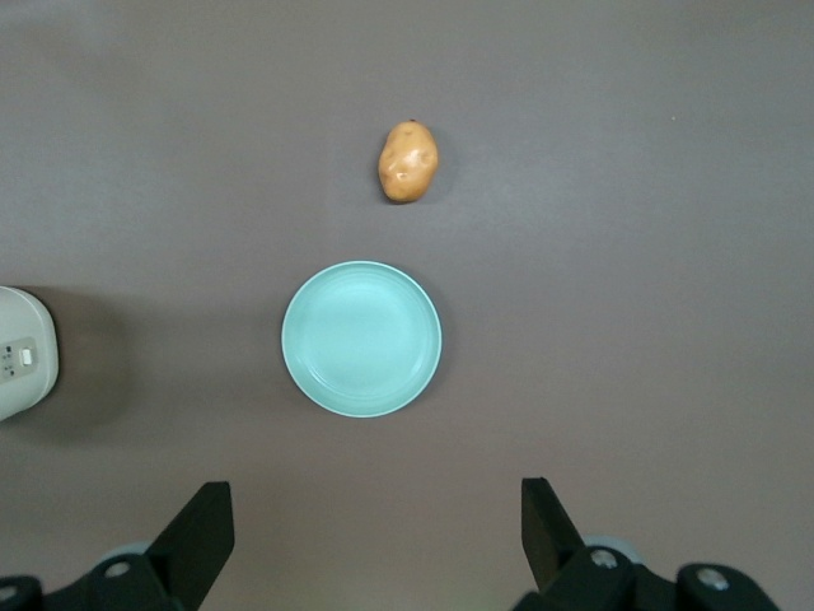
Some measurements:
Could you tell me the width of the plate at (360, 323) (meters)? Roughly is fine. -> 0.20
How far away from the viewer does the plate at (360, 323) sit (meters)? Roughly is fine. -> 0.62
